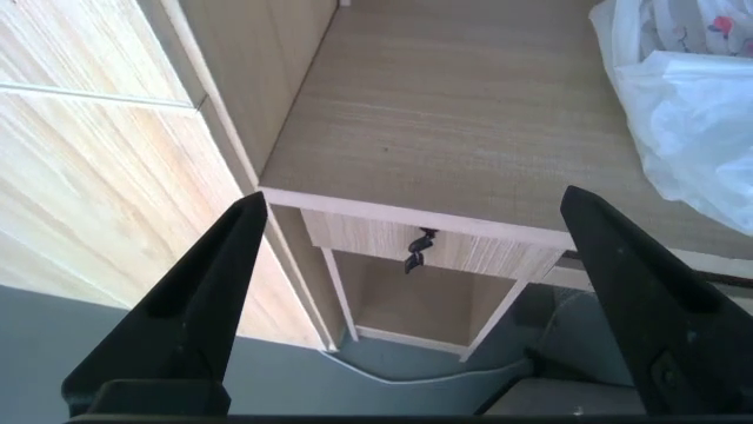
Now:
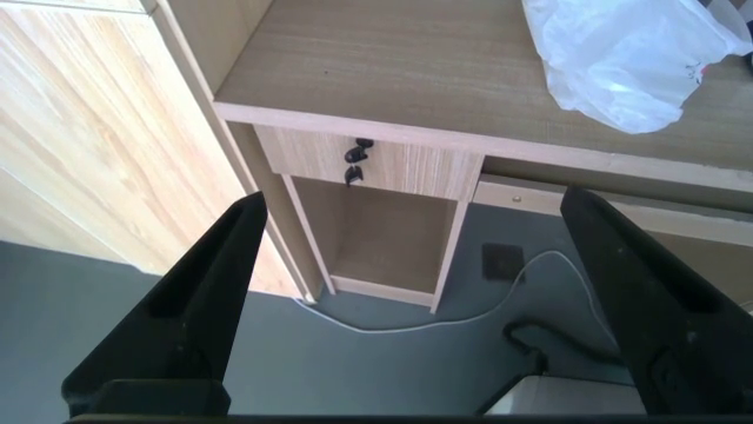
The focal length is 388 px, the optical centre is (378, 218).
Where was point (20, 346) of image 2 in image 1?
[19, 404]
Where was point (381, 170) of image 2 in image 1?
[443, 253]
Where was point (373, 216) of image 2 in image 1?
hidden
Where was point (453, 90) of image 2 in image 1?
[535, 173]
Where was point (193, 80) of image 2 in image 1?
[238, 167]
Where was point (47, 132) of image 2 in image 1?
[60, 205]
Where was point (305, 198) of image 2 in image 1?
[342, 266]
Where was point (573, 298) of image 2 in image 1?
[610, 344]
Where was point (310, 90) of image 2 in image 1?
[369, 172]
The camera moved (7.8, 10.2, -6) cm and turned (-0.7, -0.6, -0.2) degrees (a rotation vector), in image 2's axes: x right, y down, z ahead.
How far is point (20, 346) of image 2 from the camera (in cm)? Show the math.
Same point in image 1: (19, 404)
Lens distortion: small
Corrected for the turn = (19, 404) rotated by (0.7, 0.6, 0.2) degrees = (28, 395)
Disparity in y = 395 - 346 = 49 px
Pixels from centre = 395 - 218 = 177 px
Depth = (focal length * move down - pixels from centre * move ahead) / disparity = (388 * 10.2 - 177 * (-6)) / 49 = (3957.6 - (-1062)) / 49 = 5019.6 / 49 = 102.4 cm
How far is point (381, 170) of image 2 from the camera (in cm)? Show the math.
Same point in image 1: (443, 253)
Lens distortion: small
Corrected for the turn = (443, 253) rotated by (0.7, 0.6, 0.2) degrees = (447, 249)
Disparity in y = 249 - 170 = 79 px
Pixels from centre = 249 - 218 = 31 px
Depth = (focal length * move down - pixels from centre * move ahead) / disparity = (388 * 10.2 - 31 * (-6)) / 79 = (3957.6 - (-186)) / 79 = 4143.6 / 79 = 52.5 cm
